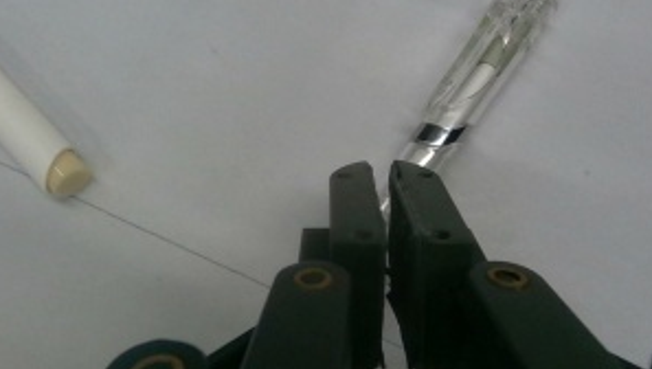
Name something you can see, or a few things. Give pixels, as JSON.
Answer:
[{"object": "silver band", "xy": [440, 135]}]

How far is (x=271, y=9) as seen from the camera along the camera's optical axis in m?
0.140

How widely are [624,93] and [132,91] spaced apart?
0.138 metres

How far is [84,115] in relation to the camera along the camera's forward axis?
5.34 inches

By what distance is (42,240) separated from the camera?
12.9 centimetres

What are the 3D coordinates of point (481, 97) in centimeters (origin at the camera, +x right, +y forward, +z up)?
(4.3, 13.1, 2.4)

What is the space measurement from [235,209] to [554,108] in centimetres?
9.1

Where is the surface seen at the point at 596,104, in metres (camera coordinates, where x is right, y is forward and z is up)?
(0.074, 0.128, 0.022)

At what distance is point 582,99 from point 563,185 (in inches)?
1.00

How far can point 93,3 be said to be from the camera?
14.3 centimetres

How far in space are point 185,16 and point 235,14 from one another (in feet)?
0.049

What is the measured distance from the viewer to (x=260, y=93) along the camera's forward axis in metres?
0.134

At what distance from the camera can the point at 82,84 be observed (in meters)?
0.138

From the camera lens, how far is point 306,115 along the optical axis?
0.132m

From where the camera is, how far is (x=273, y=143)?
131 mm
